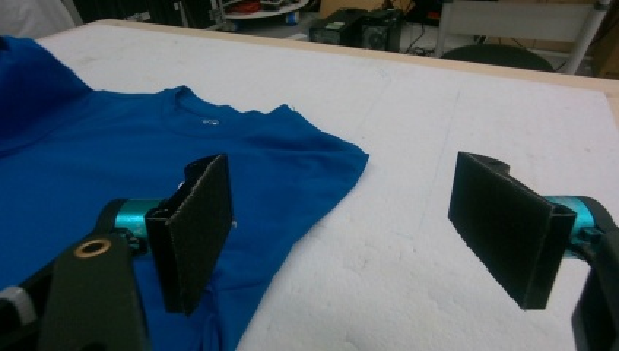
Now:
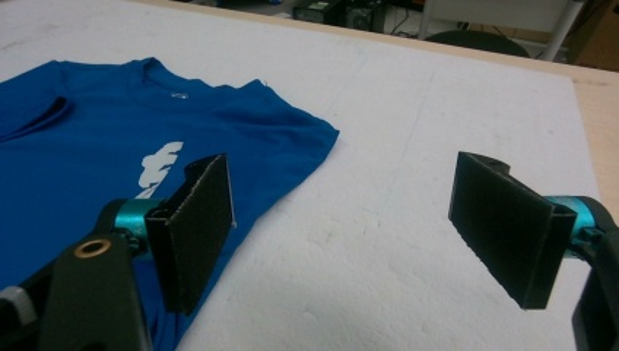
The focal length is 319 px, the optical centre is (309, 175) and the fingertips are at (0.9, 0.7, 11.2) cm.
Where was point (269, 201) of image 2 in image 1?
[304, 226]
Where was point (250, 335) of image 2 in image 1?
out of view
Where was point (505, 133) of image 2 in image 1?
[539, 153]
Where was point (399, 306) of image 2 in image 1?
[441, 336]
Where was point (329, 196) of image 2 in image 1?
[362, 221]
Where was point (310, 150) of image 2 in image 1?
[341, 175]
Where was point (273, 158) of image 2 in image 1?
[305, 183]
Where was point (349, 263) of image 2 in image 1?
[387, 291]
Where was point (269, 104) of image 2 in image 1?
[298, 129]
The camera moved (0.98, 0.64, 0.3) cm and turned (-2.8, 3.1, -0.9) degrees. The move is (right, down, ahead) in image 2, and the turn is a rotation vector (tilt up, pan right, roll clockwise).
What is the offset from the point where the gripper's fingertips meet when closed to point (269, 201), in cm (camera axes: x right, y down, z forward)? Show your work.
In image 1: (304, 226)
Lens distortion: small
Corrected for the turn = (304, 226) rotated by (2.8, -3.1, 0.9) degrees = (286, 210)
Parallax in x = 286 - 269 = 17 px
Pixels from centre = 286 - 309 = -23 px
Depth = (focal length * move right - pixels from centre * move ahead) / parallax = (319 * 0.98 - (-23) * 0.3) / 17 = (312.62 - (-6.9)) / 17 = 319.52 / 17 = 18.8 cm
Right of the camera = (x - centre x) * depth / focal length = (269 - 309) * 18.8 / 319 = -2.4 cm
Down from the camera = (y - centre y) * depth / focal length = (201 - 175) * 18.8 / 319 = 1.5 cm
From the fingertips = (right, down, depth) - fingertips = (-2.4, 1.5, 18.8) - (0.9, 0.7, 11.2) = (-3.3, 0.8, 7.6) cm
Would the fingertips close on that exact spot? no
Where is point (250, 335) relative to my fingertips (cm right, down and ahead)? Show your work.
In image 1: out of view, so can't triangulate
Depth: about 14.1 cm
Right of the camera = (x - centre x) * depth / focal length = (250 - 309) * 14.1 / 319 = -2.6 cm
Down from the camera = (y - centre y) * depth / focal length = (335 - 175) * 14.1 / 319 = 7.1 cm
From the fingertips = (right, down, depth) - fingertips = (-2.6, 7.1, 14.1) - (0.9, 0.7, 11.2) = (-3.5, 6.4, 2.9) cm
Would the fingertips close on that exact spot? no
